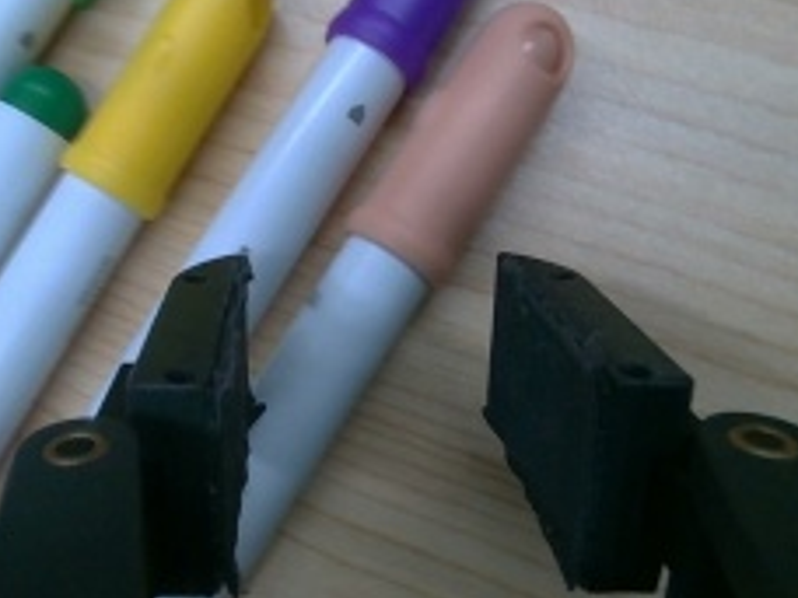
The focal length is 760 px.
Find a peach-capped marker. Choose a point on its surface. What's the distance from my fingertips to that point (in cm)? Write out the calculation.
Where the fingertips would meet: at (366, 306), depth ≈ 11.2 cm
Peach-capped marker: at (425, 194), depth ≈ 11.7 cm
Ahead = object depth − fingertip depth = 11.7 − 11.2 = 0.5 cm
Right of the fingertips ≈ 0.9 cm
Down from the fingertips ≈ -1.7 cm
Straight-line distance = √(ahead² + right² + down²) = √(0.5² + 0.9² + (-1.7)²) = 2.0 cm
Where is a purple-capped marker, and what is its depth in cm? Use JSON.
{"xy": [390, 36], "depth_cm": 12.1}
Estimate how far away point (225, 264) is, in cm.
9.1
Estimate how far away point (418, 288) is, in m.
0.116
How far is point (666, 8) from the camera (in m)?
0.131
